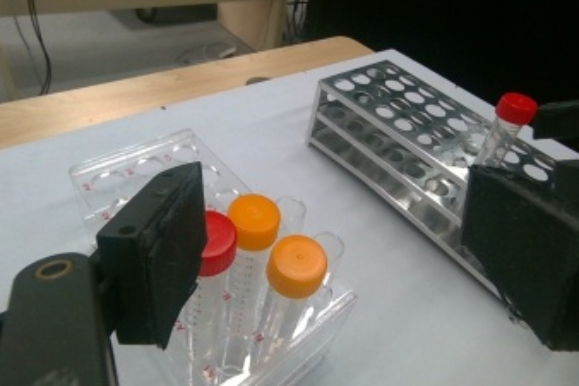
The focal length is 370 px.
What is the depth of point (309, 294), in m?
0.13
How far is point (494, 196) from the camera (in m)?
0.09
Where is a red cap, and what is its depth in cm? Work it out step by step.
Pixel: (516, 108)
Edges: (500, 100), (532, 116)
Size in the image = √((532 - 500)² + (116 - 100)²) = 36 px
Physical size ≈ 2.0 cm
Distance = focal length · physical size / size in the image = 370 · 2.0 / 36 = 20.6 cm
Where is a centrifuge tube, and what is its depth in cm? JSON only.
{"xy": [297, 261], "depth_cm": 13.1}
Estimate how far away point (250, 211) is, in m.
0.14
